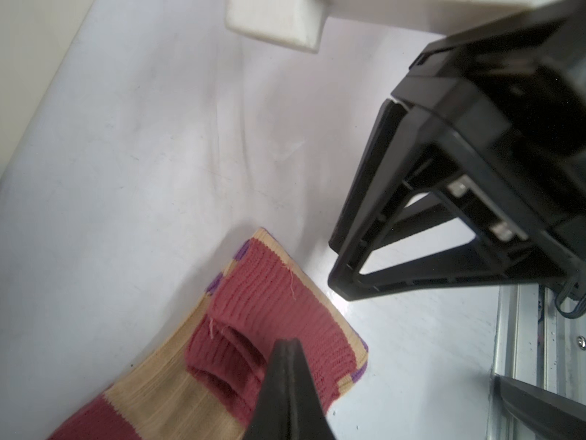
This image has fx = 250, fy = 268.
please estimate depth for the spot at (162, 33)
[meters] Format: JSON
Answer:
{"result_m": 0.172}
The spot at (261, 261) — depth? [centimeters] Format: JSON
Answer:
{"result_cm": 12.6}
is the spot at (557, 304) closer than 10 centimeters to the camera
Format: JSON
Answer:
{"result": false}
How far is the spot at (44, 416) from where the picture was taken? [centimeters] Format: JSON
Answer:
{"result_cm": 10.6}
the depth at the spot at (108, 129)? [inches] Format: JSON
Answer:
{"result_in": 5.7}
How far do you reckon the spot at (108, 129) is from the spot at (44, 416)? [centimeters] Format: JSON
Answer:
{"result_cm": 13.5}
